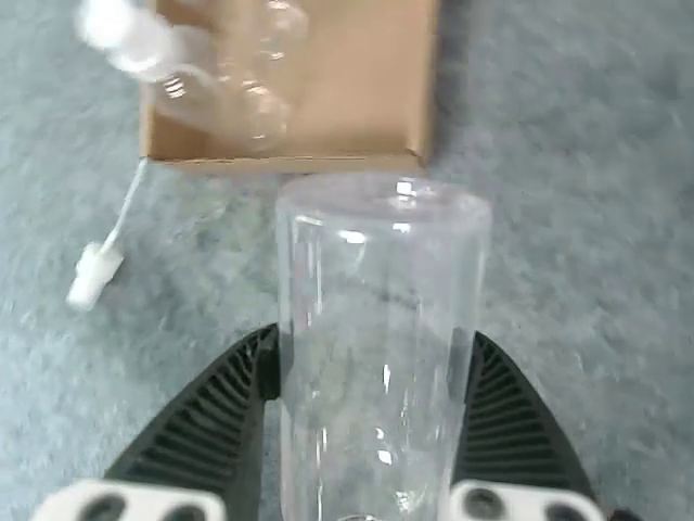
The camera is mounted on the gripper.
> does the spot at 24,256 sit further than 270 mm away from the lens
Yes
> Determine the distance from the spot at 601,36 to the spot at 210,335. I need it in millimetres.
285 mm
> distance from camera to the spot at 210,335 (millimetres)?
316 mm
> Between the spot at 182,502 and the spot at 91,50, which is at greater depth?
The spot at 91,50
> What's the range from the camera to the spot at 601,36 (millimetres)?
260 mm
